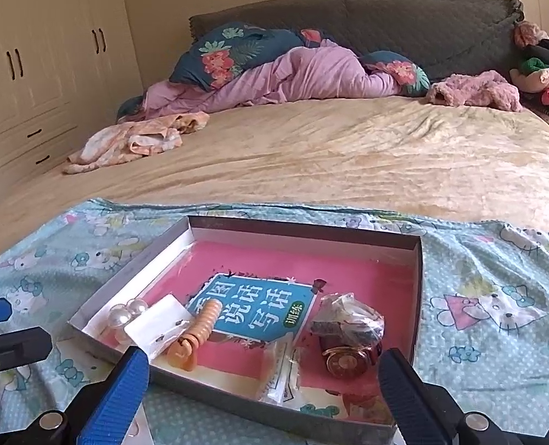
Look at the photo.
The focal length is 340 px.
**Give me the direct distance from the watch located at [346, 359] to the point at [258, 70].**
142.6 cm.

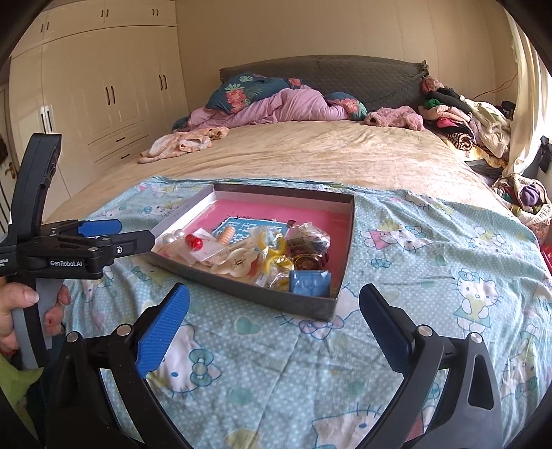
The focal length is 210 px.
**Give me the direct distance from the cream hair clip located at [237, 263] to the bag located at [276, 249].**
5.4 cm.

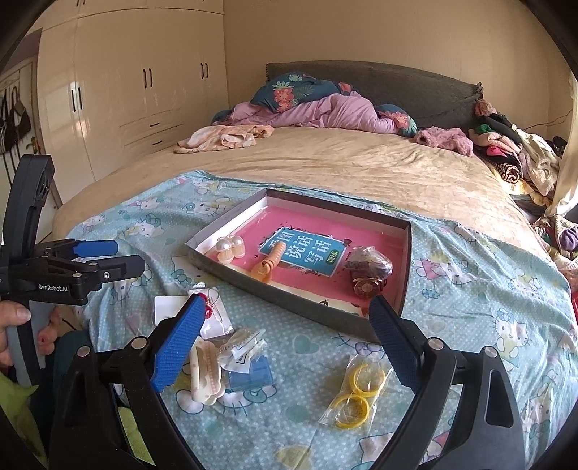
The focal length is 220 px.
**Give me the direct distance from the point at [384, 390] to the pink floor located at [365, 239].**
25.1 cm.

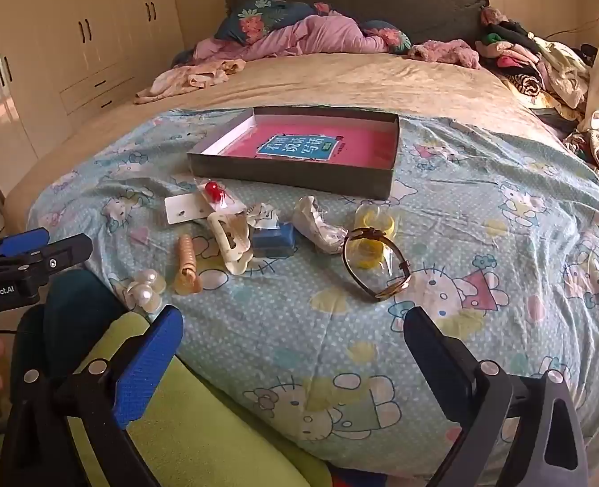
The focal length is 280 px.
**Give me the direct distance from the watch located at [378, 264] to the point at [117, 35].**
273.5 cm.

